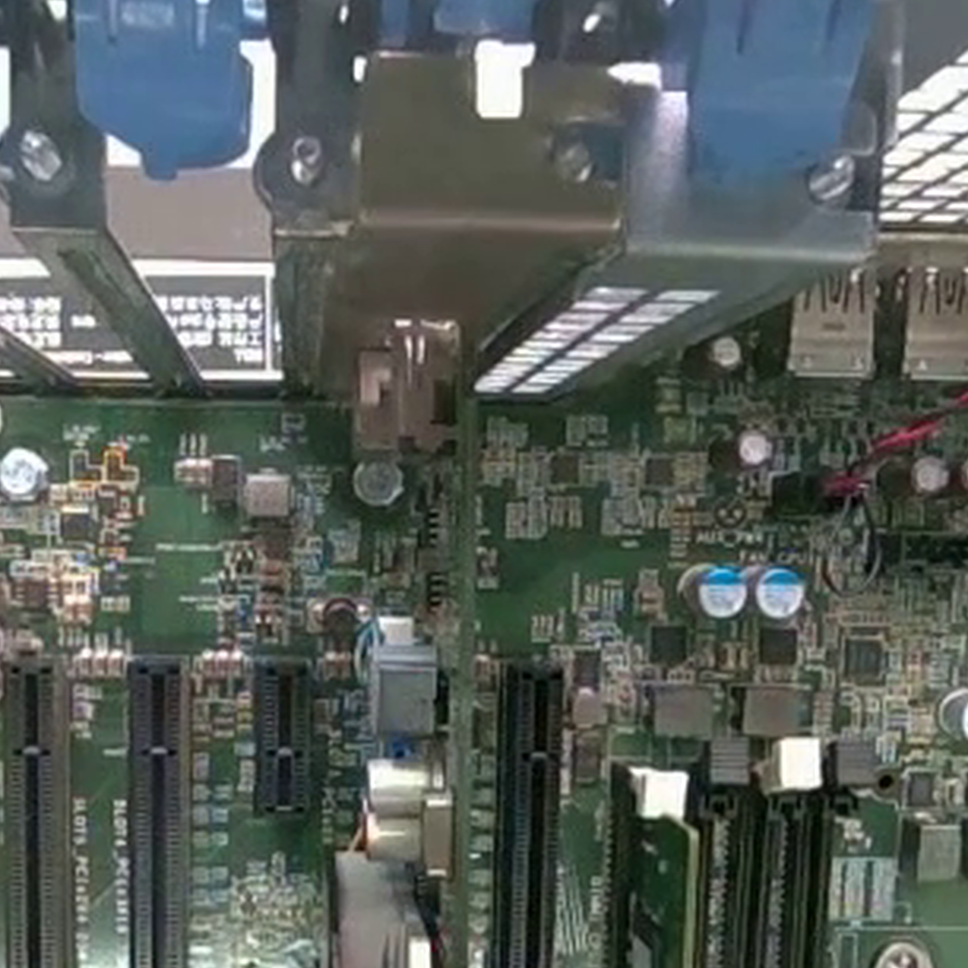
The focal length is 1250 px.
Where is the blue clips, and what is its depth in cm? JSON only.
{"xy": [172, 33], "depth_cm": 8.3}
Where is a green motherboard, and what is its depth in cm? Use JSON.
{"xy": [232, 839], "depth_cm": 21.2}
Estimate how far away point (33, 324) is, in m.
0.153
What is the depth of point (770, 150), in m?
0.089
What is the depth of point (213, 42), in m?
0.085
